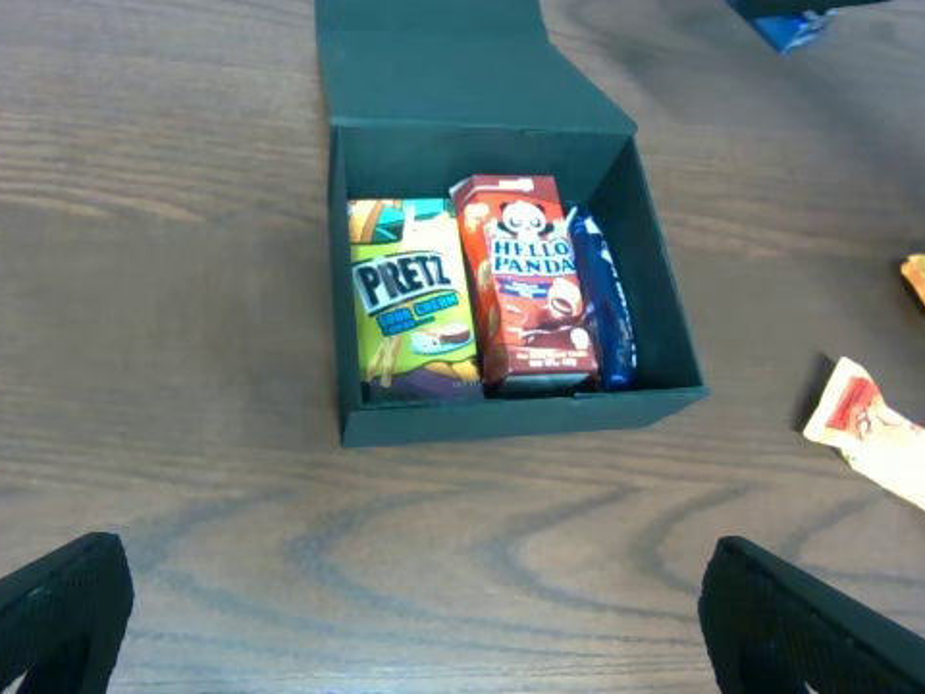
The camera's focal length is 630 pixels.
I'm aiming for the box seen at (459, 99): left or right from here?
right
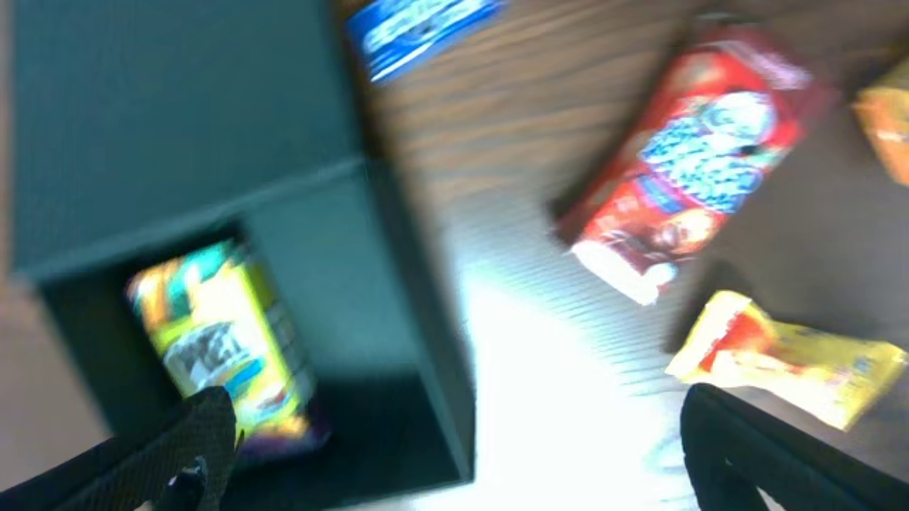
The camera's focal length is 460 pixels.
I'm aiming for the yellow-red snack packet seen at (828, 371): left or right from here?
right
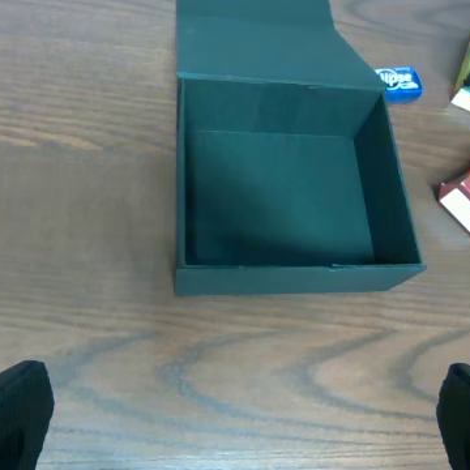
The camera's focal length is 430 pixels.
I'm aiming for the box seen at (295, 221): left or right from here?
right
